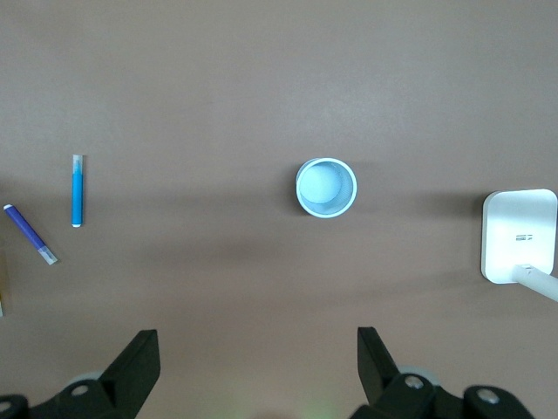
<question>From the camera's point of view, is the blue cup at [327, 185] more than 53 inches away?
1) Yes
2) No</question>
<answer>2</answer>
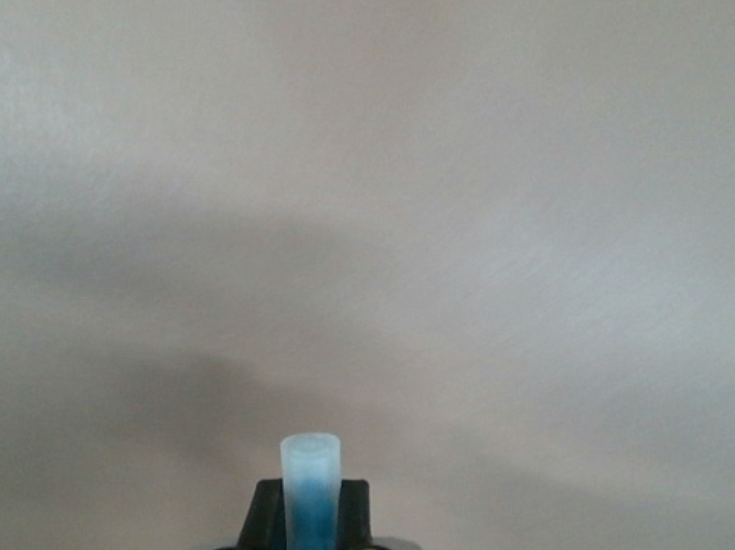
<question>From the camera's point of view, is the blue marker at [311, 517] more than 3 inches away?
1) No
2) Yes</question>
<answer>2</answer>
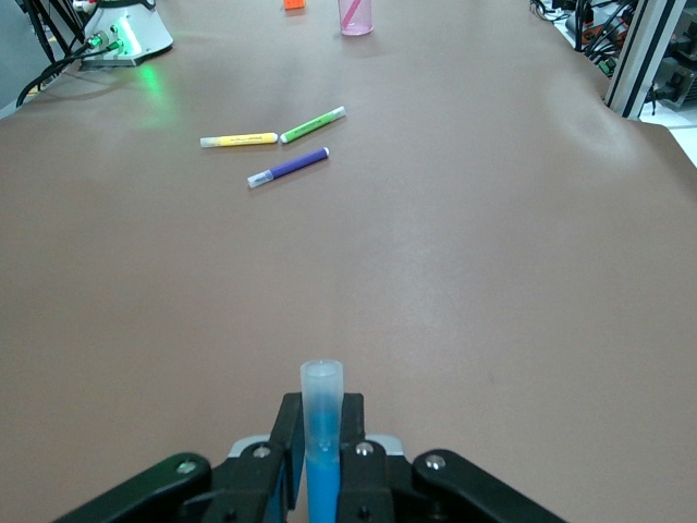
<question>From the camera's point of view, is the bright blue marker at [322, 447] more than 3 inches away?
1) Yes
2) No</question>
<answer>1</answer>
